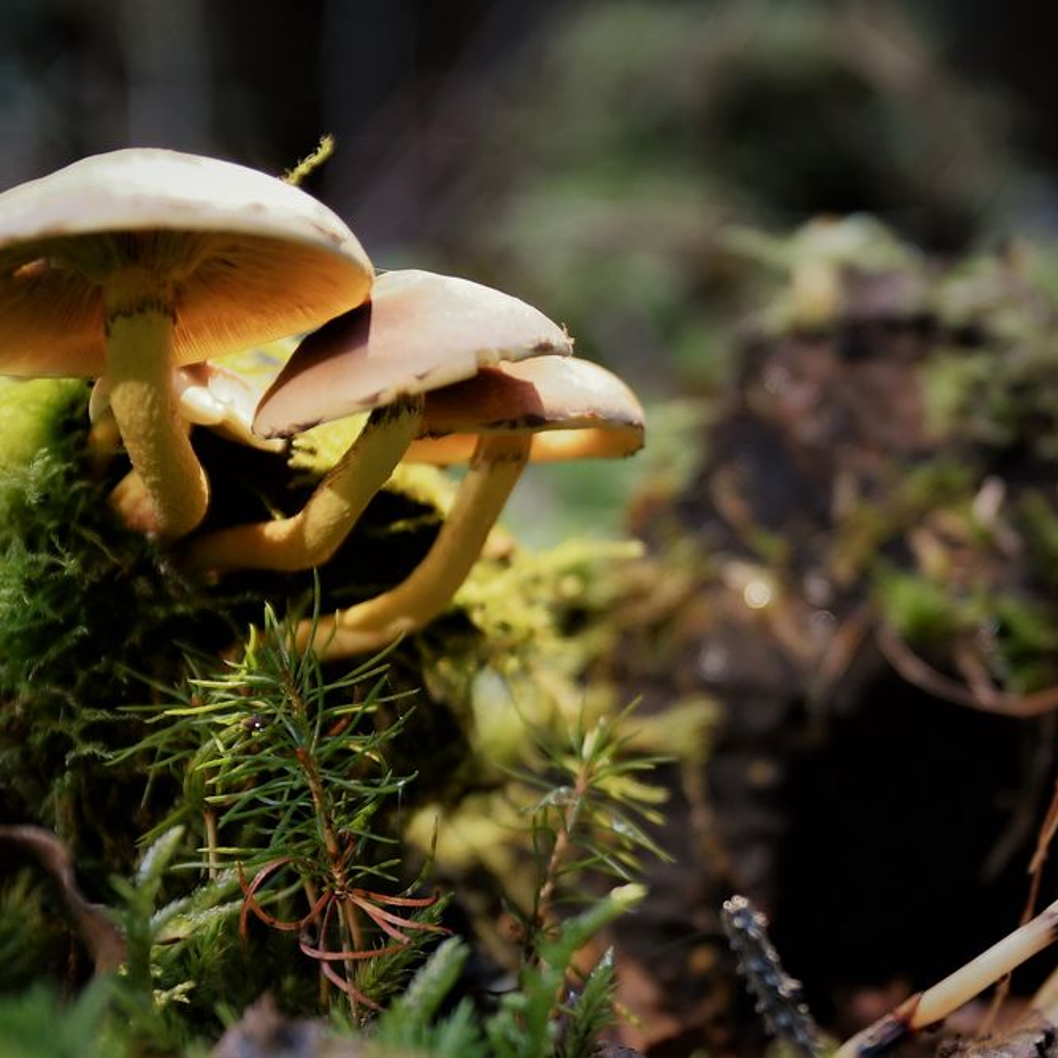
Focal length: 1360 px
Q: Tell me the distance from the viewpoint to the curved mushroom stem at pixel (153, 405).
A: 13.1 cm
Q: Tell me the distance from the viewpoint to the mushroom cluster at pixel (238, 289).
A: 14.4 cm
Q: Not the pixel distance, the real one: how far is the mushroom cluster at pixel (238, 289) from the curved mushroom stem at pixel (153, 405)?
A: 2.0 cm
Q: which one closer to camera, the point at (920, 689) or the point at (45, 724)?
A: the point at (45, 724)
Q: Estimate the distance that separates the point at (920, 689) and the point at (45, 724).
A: 13.7 cm
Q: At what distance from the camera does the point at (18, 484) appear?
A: 14.1 cm
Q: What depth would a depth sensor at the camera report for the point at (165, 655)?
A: 14.7 cm
